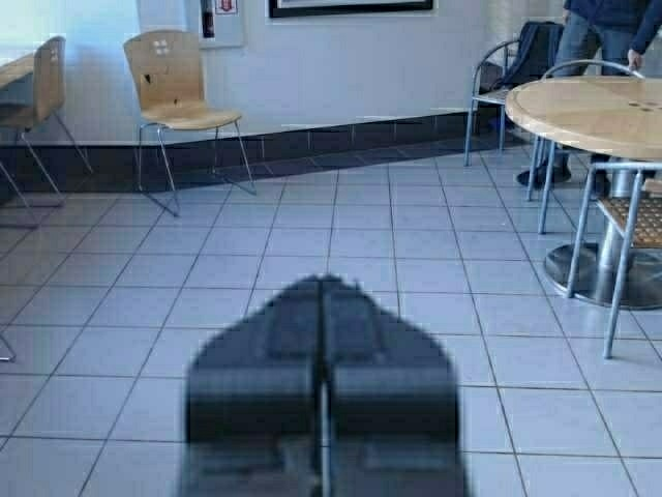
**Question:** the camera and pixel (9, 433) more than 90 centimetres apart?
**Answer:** Yes

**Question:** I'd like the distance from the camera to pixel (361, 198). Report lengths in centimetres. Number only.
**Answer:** 321.6

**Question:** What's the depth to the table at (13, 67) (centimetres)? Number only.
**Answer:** 294.0

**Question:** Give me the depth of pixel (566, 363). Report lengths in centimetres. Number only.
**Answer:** 210.2

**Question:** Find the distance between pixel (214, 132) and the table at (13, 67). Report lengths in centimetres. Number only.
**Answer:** 94.8

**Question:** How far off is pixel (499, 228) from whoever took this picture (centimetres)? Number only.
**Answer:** 292.6

